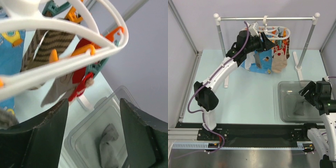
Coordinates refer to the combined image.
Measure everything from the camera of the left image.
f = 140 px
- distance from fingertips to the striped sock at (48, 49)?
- Approximately 19.6 centimeters.
